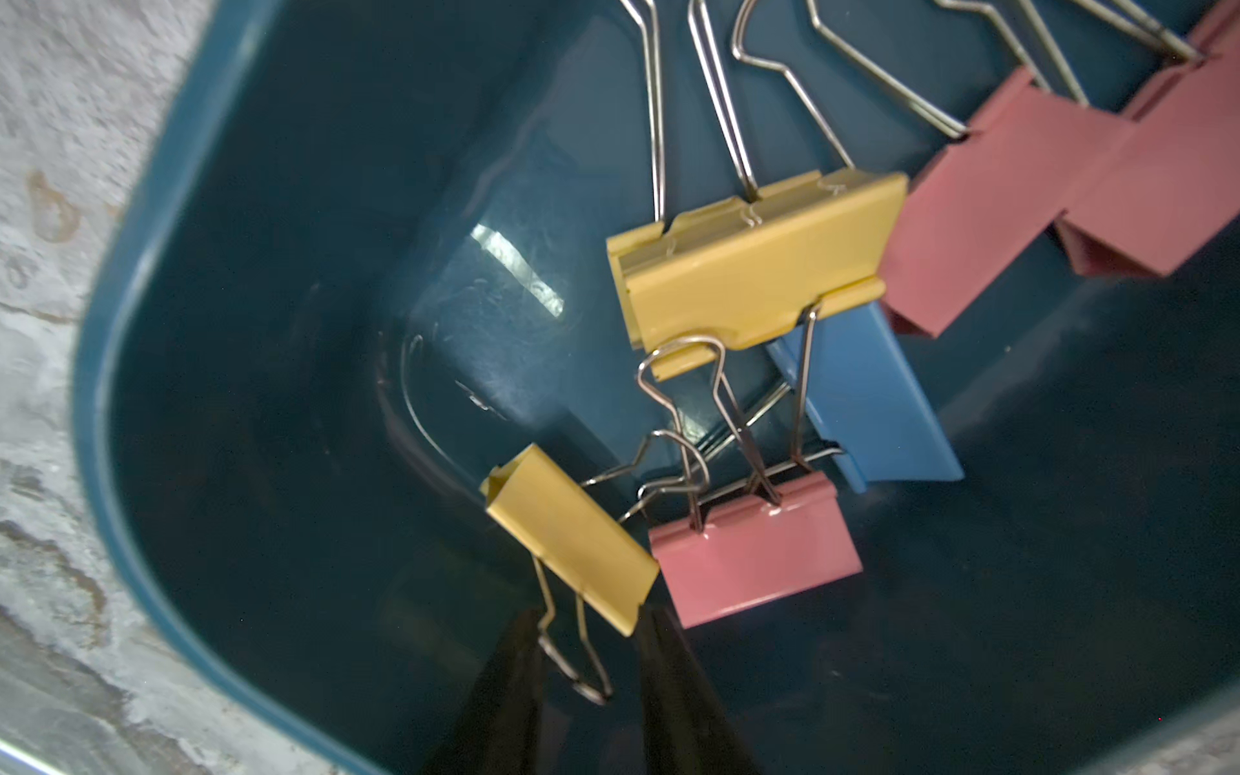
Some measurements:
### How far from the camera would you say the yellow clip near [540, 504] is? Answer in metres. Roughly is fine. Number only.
0.10

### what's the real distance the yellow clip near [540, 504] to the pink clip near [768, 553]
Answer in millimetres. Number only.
63

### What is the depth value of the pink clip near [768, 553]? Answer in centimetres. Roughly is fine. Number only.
12

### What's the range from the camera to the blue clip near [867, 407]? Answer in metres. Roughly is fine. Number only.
0.11

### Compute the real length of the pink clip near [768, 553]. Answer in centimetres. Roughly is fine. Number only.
5

